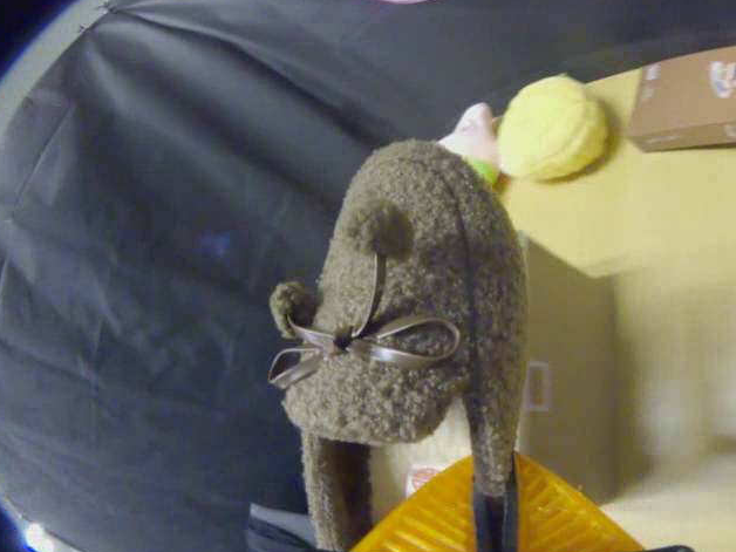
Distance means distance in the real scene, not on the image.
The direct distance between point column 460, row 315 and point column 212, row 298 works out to ninety-five centimetres.
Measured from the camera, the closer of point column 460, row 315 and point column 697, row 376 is point column 460, row 315.
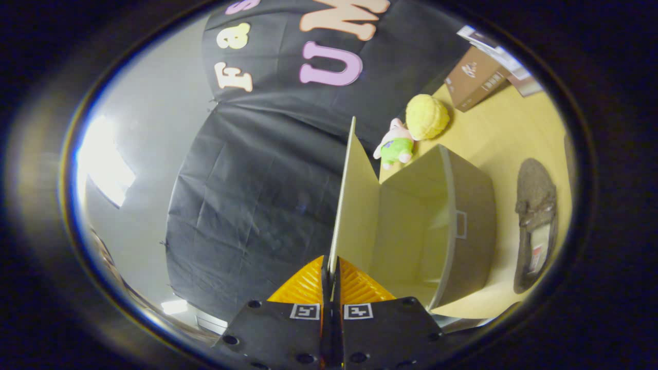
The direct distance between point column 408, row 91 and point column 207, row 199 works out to one hundred thirty-five centimetres.
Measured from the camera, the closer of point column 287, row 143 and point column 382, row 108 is point column 382, row 108.
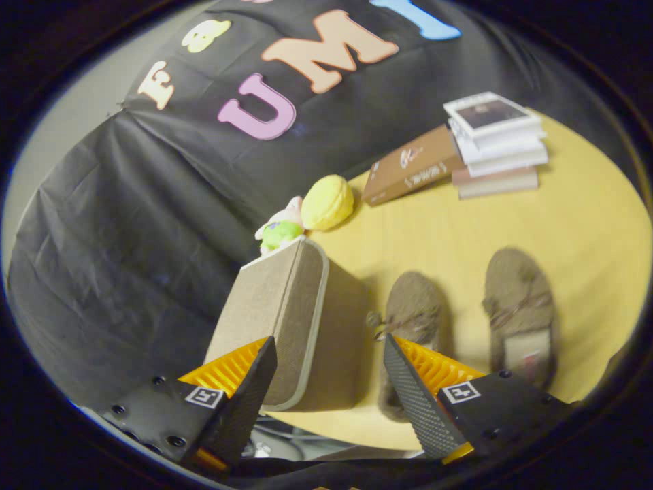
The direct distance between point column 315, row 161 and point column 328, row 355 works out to eighty-two centimetres.
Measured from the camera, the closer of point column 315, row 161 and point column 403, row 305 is point column 403, row 305.
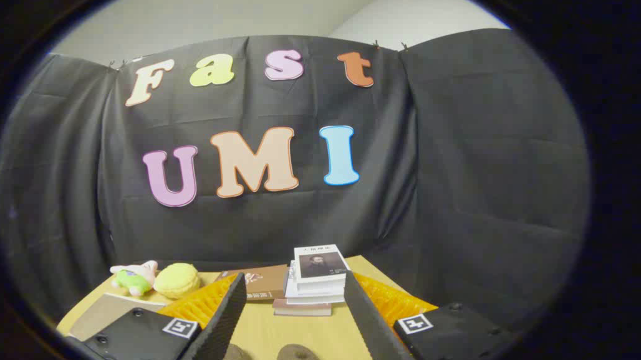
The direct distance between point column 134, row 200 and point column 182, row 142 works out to forty-three centimetres.
